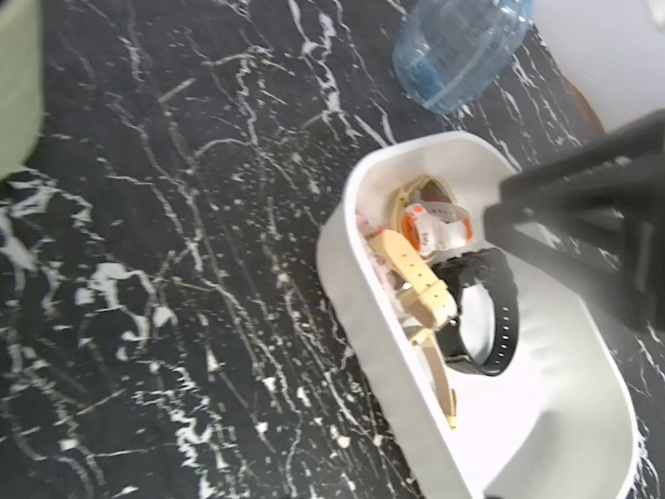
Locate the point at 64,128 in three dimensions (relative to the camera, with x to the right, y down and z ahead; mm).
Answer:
(-132, -56, 251)

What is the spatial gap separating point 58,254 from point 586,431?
1.112ft

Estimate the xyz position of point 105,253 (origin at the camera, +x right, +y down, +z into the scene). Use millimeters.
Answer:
(-108, 3, 237)

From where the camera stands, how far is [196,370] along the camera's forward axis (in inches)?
9.24

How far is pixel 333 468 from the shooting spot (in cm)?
24.5

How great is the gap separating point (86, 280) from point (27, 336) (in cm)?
3.2

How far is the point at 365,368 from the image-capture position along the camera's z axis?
26.3 cm

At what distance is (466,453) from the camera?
283mm

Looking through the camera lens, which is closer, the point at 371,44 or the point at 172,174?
the point at 172,174

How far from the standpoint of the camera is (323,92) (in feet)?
1.13

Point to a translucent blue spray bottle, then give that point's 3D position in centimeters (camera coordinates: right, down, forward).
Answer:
(462,35), at (10.0, -15.2, 33.5)

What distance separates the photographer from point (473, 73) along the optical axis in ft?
1.16

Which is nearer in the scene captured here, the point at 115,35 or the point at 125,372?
the point at 125,372

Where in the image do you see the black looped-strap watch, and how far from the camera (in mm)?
(477,272), 290 mm

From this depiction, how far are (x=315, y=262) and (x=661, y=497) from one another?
0.38 metres

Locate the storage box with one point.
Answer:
[545,431]

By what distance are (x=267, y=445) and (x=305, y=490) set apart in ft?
0.10

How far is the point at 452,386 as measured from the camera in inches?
11.61

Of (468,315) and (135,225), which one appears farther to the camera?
(468,315)

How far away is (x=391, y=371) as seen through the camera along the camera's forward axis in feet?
0.77
